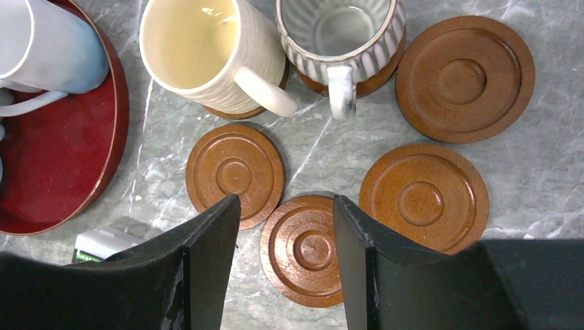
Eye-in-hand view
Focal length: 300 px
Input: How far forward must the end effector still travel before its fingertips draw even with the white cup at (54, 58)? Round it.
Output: Moving straight along its axis, the tool tip reaches the level of the white cup at (54, 58) after 7 in.
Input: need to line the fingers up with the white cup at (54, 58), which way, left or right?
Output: For alignment with the white cup at (54, 58), the direction of travel is left.
